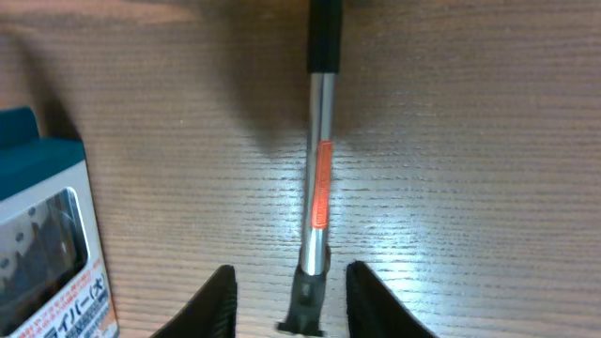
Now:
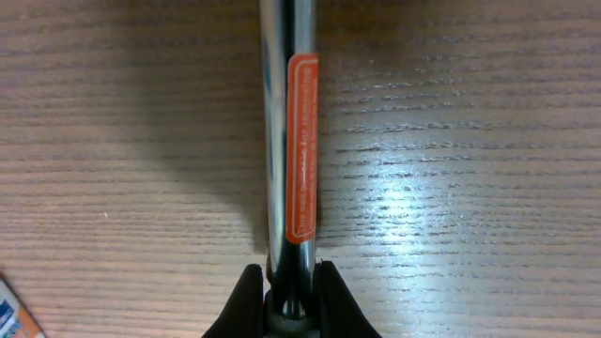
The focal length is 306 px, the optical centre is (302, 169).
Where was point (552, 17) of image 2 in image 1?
[454, 125]
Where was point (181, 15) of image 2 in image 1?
[266, 114]
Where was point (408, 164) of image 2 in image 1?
[386, 200]
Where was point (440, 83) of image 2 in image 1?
[401, 154]
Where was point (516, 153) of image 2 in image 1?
[448, 195]
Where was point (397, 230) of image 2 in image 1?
[381, 243]
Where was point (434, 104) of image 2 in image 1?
[398, 165]
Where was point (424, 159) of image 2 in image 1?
[395, 196]
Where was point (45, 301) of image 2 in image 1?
[128, 292]
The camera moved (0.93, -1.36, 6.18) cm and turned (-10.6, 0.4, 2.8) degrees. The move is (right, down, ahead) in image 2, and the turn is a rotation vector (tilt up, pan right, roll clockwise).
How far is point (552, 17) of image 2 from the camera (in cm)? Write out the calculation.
In image 1: (454, 125)
Lens distortion: small
Corrected for the turn = (454, 125) rotated by (10.6, -0.4, -2.8) degrees = (455, 57)
Disparity in x = 455 − 552 = -97 px
Pixels from centre = 455 − 302 = 153 px
Depth = (focal length × move right − pixels from centre × move ahead) ÷ disparity = (306 × 0.93 − 153 × 6.18) ÷ (-97) = (284.58 − 945.54) ÷ (-97) = -660.96 ÷ (-97) = 6.8 cm
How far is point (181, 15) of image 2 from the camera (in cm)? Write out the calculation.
In image 1: (266, 114)
Lens distortion: small
Corrected for the turn = (266, 114) rotated by (10.6, -0.4, -2.8) degrees = (258, 55)
Disparity in x = 258 − 181 = 77 px
Pixels from centre = 258 − 302 = -44 px
Depth = (focal length × move right − pixels from centre × move ahead) ÷ disparity = (306 × 0.93 − (-44) × 6.18) ÷ 77 = (284.58 − (-271.92)) ÷ 77 = 556.5 ÷ 77 = 7.2 cm
